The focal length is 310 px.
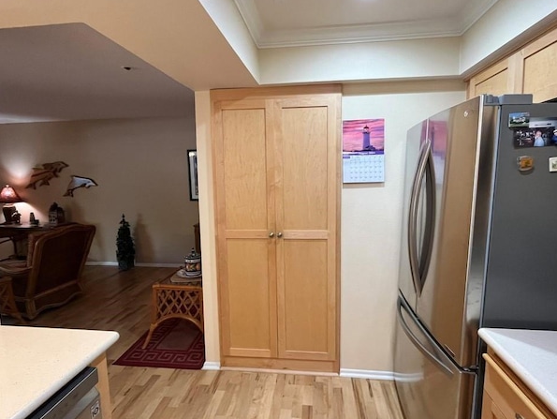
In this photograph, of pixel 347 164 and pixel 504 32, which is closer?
pixel 504 32

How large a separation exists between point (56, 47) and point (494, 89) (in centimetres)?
279

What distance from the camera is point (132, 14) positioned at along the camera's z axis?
43.4 inches

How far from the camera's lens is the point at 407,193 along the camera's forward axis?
197 centimetres

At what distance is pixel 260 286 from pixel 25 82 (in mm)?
3029

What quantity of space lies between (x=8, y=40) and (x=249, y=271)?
222 centimetres

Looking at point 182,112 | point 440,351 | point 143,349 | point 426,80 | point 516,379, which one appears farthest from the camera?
point 182,112

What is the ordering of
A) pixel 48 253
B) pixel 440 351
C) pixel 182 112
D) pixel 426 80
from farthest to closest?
pixel 182 112, pixel 48 253, pixel 426 80, pixel 440 351

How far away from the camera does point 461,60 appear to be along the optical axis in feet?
6.23

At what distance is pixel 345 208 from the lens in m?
2.22

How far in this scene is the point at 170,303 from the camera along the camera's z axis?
8.92 ft

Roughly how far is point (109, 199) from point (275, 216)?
13.9 feet

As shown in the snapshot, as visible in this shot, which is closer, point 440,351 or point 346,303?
point 440,351

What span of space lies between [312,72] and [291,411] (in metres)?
2.19

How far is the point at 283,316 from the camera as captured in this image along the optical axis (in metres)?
2.33

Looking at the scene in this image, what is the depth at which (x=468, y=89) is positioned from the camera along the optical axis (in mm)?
1990

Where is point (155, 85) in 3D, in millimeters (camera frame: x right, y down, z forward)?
(-1256, -1268, 3217)

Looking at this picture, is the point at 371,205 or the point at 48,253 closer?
the point at 371,205

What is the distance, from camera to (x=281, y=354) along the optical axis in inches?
93.0

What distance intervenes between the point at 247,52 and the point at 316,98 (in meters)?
0.58

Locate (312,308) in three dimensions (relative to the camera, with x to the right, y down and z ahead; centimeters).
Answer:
(25, 73, 230)

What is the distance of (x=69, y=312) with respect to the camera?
3.60 meters

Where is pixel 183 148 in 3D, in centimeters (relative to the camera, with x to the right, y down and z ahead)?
(-154, -99, 510)
